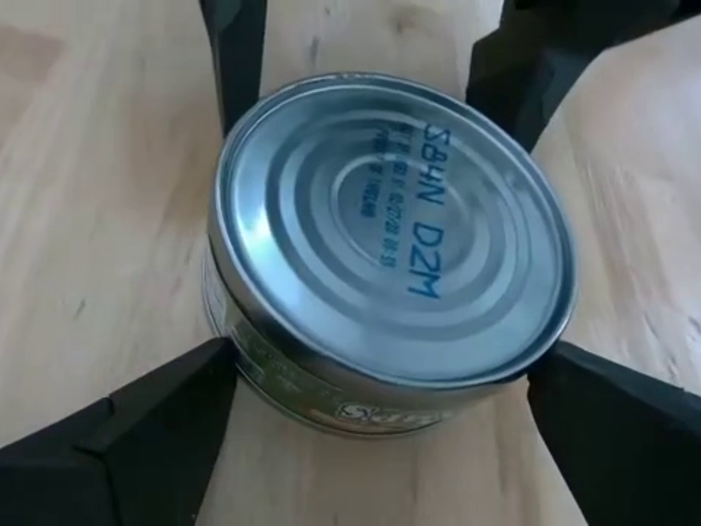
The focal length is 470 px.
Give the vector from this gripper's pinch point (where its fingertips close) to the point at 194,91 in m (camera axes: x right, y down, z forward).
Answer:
(-0.052, -0.071, 0.029)

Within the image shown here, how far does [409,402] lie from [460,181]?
4.6 centimetres

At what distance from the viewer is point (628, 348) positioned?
0.132 metres

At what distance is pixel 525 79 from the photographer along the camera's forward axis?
0.132 meters

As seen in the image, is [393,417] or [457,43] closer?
[393,417]

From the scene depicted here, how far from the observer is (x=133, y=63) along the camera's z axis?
0.138 meters

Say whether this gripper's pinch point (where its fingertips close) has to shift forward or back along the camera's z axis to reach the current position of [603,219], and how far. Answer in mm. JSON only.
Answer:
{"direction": "forward", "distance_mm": 46}

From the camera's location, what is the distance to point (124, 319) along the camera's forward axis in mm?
101

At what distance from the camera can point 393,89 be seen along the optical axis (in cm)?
10.6

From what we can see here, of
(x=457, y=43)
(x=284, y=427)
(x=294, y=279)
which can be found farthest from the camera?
(x=457, y=43)

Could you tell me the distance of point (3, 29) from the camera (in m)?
0.132

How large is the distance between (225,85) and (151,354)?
0.060 meters

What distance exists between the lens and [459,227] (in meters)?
0.093

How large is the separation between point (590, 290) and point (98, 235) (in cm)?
13.3

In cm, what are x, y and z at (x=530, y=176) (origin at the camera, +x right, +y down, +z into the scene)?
(3.9, -1.9, 10.3)

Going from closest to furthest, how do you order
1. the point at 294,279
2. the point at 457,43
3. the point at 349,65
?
the point at 294,279
the point at 349,65
the point at 457,43

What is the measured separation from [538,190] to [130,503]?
0.093 m

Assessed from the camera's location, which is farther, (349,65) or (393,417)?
(349,65)

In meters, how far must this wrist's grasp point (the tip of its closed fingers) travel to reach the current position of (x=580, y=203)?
0.092

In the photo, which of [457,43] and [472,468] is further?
[457,43]

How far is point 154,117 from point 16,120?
34 millimetres

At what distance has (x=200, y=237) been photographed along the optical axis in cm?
11.6

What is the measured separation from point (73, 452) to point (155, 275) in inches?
2.23

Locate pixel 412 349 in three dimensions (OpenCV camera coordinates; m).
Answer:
(0.010, 0.014, 0.078)

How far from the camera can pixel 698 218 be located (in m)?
0.168

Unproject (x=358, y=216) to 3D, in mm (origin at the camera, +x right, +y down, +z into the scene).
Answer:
(1, -9, 89)

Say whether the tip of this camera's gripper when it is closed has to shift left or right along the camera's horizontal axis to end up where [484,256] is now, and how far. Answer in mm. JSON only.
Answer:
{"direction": "right", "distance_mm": 20}
